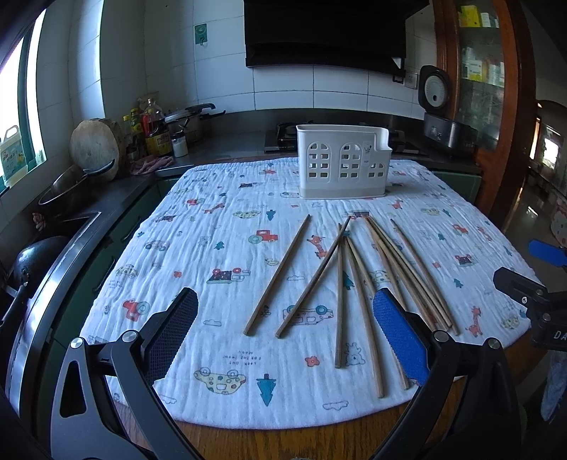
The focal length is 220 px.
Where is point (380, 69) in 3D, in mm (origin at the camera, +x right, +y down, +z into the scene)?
(530, -892, 895)

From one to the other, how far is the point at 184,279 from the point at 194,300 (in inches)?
7.76

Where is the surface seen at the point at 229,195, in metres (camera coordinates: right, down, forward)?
(-0.125, -0.074, 0.473)

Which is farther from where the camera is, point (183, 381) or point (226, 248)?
point (226, 248)

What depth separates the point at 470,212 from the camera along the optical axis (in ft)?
1.256

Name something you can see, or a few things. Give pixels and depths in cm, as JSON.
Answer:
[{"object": "white plastic utensil holder", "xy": [343, 160], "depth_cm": 39.3}, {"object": "white printed cloth", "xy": [213, 247], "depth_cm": 32.8}]

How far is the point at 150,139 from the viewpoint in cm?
77.2

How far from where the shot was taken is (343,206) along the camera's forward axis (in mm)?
406

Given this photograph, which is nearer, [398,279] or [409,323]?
[409,323]

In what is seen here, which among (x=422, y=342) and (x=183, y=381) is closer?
(x=422, y=342)

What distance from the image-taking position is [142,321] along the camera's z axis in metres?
0.209

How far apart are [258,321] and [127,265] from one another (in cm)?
24.0

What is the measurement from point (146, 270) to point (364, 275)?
31.6cm

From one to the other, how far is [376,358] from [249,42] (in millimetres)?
1253

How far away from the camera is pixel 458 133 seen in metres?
0.748

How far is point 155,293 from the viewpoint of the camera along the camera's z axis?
0.810 feet

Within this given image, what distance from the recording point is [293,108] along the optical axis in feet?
3.578

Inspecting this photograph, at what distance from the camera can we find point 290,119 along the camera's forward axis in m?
1.115
